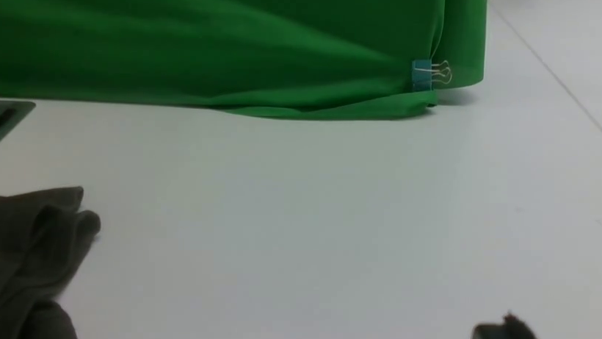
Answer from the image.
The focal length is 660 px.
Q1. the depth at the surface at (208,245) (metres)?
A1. Estimated at 0.475 metres.

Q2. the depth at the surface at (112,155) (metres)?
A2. Estimated at 0.596 metres.

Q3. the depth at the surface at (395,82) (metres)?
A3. Estimated at 0.685 metres.

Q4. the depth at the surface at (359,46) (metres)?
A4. Estimated at 0.671 metres.

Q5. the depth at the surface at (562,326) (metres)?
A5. Estimated at 0.397 metres.

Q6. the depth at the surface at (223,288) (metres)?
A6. Estimated at 0.431 metres.

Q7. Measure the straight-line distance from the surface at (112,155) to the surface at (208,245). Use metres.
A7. Estimated: 0.170 metres.

